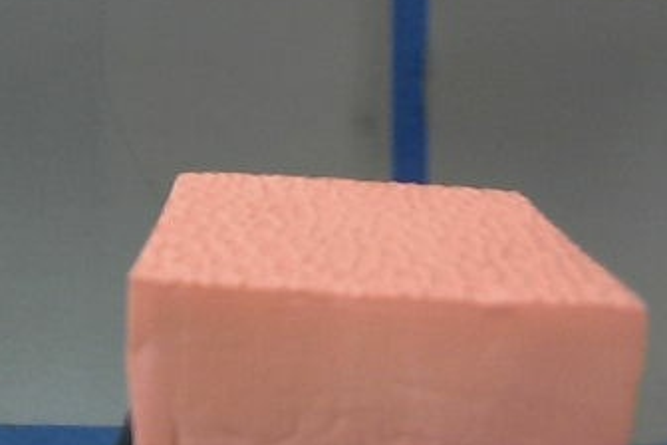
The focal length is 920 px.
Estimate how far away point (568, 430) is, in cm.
10.3
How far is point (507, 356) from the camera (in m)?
0.103
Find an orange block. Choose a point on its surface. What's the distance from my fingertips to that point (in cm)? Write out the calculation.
Where the fingertips would meet: at (342, 432), depth ≈ 16.0 cm
Orange block: at (386, 374), depth ≈ 10.3 cm
Ahead = object depth − fingertip depth = 10.3 − 16.0 = -5.7 cm
Right of the fingertips ≈ 0.0 cm
Down from the fingertips ≈ -2.7 cm
Distance = √(ahead² + right² + down²) = √((-5.7)² + 0.0² + (-2.7)²) = 6.3 cm
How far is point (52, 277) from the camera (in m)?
0.256
